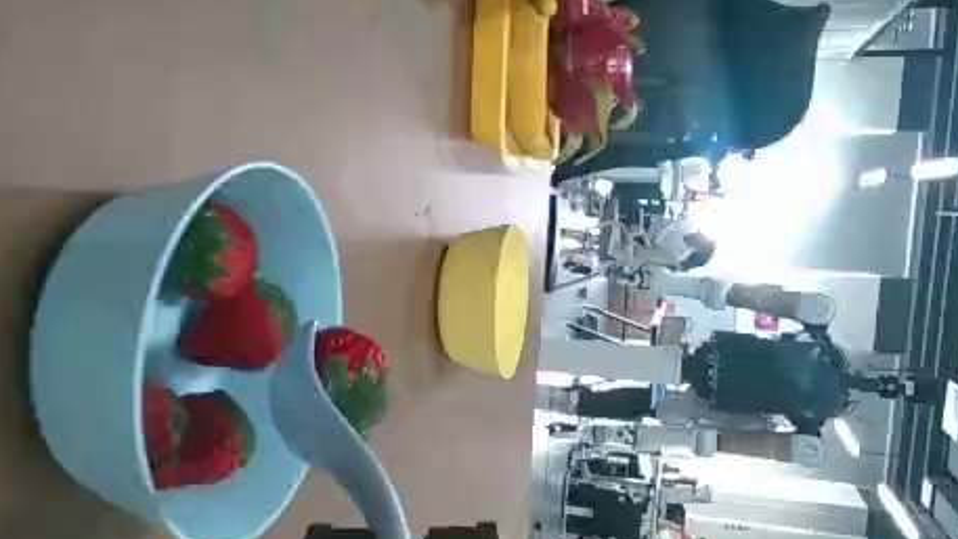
Q: Is the strawberry seen at (242, 330) narrow enough relative to a 4 centimeters gripper opening?
A: yep
Q: With respect to the yellow bowl seen at (483, 273), is the blue bowl seen at (105, 326) on the right or the left as seen in the photo?
A: left
Q: Judging by the photo, is the strawberry seen at (242, 330) more to the left or more to the right than the yellow bowl seen at (483, 273)?
A: left
Q: How does the yellow bowl seen at (483, 273) compare with the blue bowl seen at (105, 326) in distance from the camera? Answer closer or farther.
A: farther
Q: The yellow bowl seen at (483, 273) is staying where it is; to get the strawberry seen at (242, 330) there, must it go farther from the camera or closer to it?
A: farther
